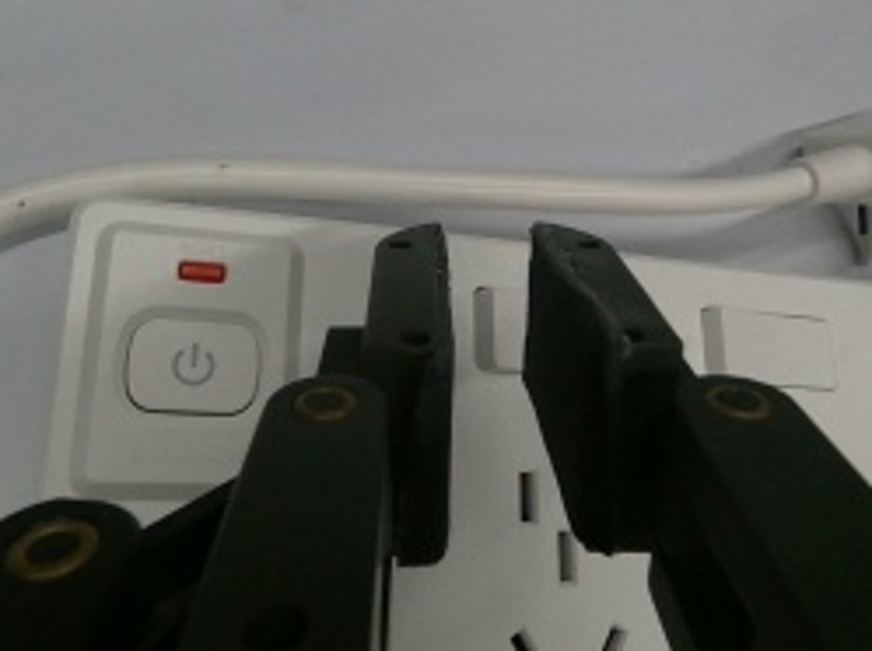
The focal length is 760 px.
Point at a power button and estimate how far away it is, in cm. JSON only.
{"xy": [194, 355], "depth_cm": 10.7}
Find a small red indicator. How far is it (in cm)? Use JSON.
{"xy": [194, 271], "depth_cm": 11.1}
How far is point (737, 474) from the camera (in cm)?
6.4
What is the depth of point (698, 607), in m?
0.07
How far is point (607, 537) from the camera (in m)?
0.08
